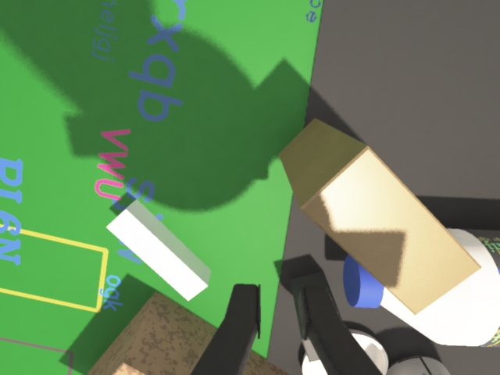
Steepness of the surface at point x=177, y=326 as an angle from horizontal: 90°
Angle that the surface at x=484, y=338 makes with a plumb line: 71°
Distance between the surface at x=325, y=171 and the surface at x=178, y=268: 12.8 centimeters
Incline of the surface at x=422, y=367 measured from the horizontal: 90°
